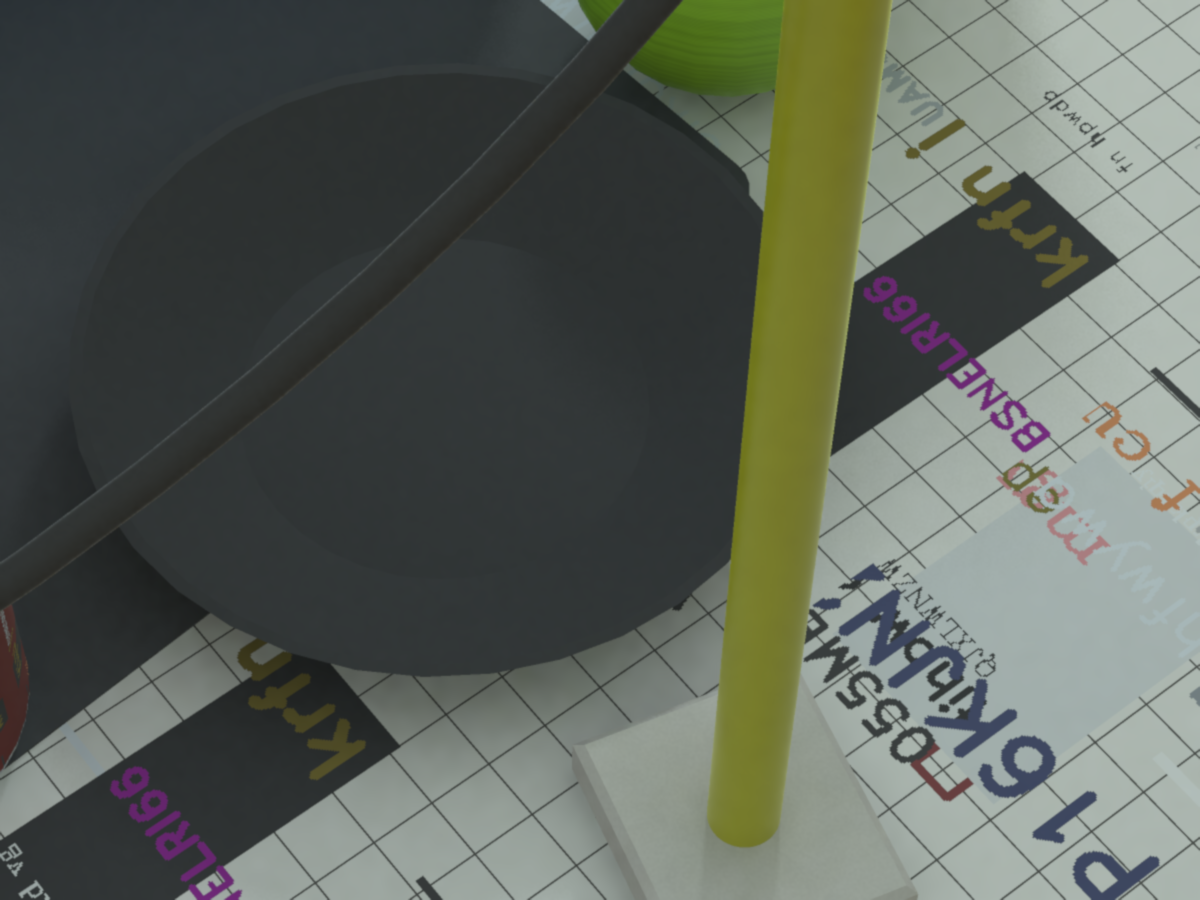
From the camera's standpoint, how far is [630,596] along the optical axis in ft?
2.354

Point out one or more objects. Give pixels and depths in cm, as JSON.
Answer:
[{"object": "plate", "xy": [462, 405], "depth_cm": 76.4}]

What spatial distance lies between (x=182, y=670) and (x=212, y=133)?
0.133 m

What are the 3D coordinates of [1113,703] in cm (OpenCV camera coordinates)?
(11.3, 5.6, 72.9)

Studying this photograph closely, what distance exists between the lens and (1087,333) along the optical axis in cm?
78.3

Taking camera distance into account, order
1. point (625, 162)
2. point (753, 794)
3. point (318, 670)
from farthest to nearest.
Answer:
point (625, 162) → point (318, 670) → point (753, 794)

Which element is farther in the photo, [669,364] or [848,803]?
[669,364]

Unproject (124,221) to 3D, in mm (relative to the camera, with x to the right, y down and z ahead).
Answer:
(-110, -53, 765)

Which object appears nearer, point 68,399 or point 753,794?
point 753,794

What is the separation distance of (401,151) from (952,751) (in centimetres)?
19.7

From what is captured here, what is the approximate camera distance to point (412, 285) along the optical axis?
0.782 meters

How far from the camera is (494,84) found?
2.592ft

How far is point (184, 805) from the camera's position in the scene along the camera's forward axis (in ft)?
2.335

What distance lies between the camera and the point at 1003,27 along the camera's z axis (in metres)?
0.834

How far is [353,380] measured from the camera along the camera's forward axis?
2.516 ft

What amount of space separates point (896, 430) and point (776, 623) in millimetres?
162

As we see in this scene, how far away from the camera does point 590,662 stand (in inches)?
28.84

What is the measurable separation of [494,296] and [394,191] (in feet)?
0.119
